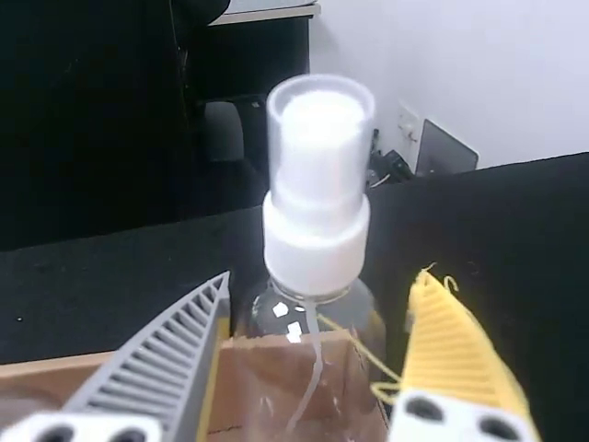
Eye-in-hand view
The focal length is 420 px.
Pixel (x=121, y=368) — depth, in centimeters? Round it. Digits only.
9
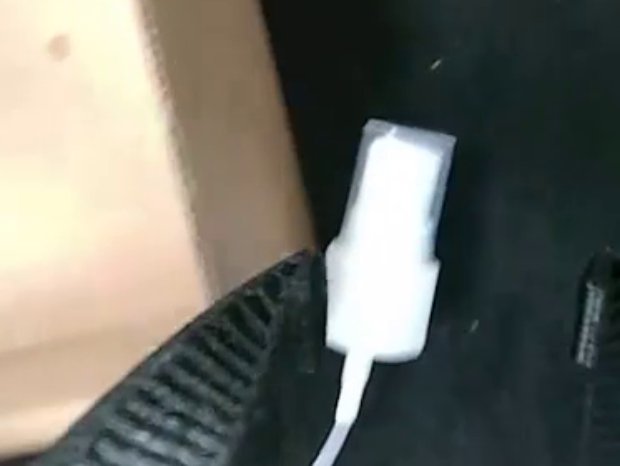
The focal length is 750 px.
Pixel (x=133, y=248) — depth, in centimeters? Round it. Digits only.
19
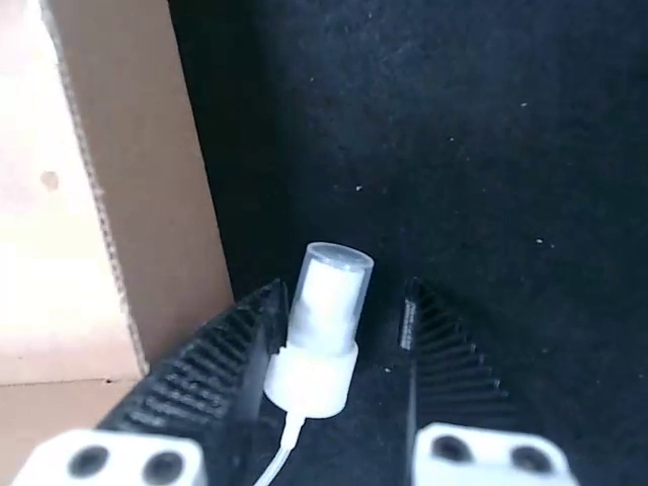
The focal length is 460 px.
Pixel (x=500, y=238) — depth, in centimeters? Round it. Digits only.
12
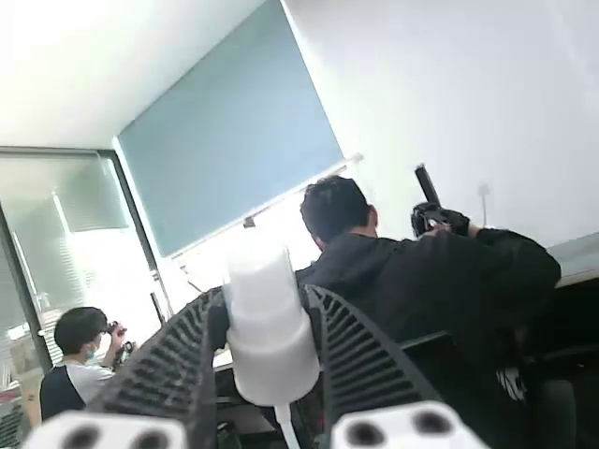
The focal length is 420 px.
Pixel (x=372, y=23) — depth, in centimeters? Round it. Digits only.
183
